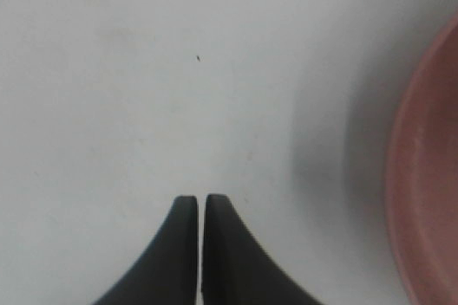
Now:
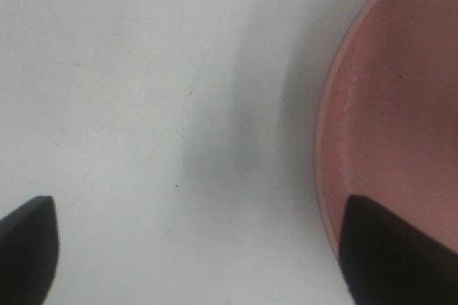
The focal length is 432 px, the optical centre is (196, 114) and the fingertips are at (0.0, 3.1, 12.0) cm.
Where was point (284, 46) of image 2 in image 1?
[341, 103]
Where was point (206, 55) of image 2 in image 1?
[261, 120]
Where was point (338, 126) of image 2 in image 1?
[408, 179]
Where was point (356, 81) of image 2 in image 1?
[421, 131]
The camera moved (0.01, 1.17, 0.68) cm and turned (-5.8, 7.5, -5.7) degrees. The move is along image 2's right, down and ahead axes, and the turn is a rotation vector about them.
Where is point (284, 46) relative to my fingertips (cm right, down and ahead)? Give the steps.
Same point in image 1: (341, 103)
Lens distortion: small
With the camera's turn undone = (341, 103) rotated by (5.8, -7.5, 5.7) degrees = (284, 71)
Shift in y = 71 - 46 = 25 px
Pixels from centre = 71 - 114 = -43 px
Depth = (focal length * move down - pixels from centre * move ahead) / shift = (432 * 1.17 - (-43) * 0.68) / 25 = (505.44 - (-29.24)) / 25 = 534.68 / 25 = 21.4 cm
Right of the camera = (x - centre x) * depth / focal length = (284 - 196) * 21.4 / 432 = 4.4 cm
Down from the camera = (y - centre y) * depth / focal length = (46 - 114) * 21.4 / 432 = -3.4 cm
Offset = (right, down, depth) - fingertips = (4.4, -3.4, 21.4) - (0.0, 3.1, 12.0) = (4.4, -6.5, 9.4) cm
If I closed now, would that point be between the fingertips? no
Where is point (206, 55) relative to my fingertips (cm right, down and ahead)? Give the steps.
Same point in image 1: (261, 120)
Lens distortion: small
With the camera's turn undone = (261, 120) rotated by (5.8, -7.5, 5.7) degrees = (205, 80)
Shift in y = 80 - 55 = 25 px
Pixels from centre = 80 - 114 = -34 px
Depth = (focal length * move down - pixels from centre * move ahead) / shift = (432 * 1.17 - (-34) * 0.68) / 25 = (505.44 - (-23.12)) / 25 = 528.56 / 25 = 21.1 cm
Right of the camera = (x - centre x) * depth / focal length = (206 - 196) * 21.1 / 432 = 0.5 cm
Down from the camera = (y - centre y) * depth / focal length = (55 - 114) * 21.1 / 432 = -2.9 cm
Offset = (right, down, depth) - fingertips = (0.5, -2.9, 21.1) - (0.0, 3.1, 12.0) = (0.5, -6.0, 9.1) cm
If I closed now, would that point be between the fingertips? no
